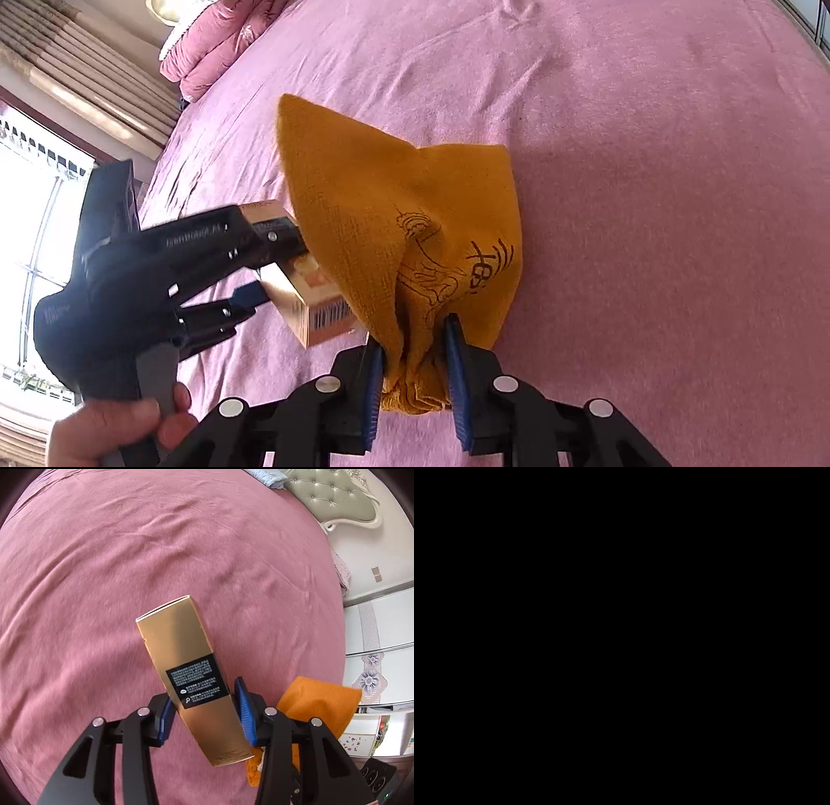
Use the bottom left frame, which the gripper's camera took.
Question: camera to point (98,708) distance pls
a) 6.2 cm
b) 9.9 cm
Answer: b) 9.9 cm

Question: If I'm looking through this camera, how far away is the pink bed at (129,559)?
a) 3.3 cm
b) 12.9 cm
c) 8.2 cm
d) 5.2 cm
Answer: b) 12.9 cm

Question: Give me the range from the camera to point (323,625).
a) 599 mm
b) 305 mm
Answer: b) 305 mm

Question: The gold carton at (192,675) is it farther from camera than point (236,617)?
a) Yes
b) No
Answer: b) No

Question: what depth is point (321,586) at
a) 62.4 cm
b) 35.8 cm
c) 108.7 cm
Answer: b) 35.8 cm

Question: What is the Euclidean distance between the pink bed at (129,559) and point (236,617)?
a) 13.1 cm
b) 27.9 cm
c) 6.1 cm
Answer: a) 13.1 cm

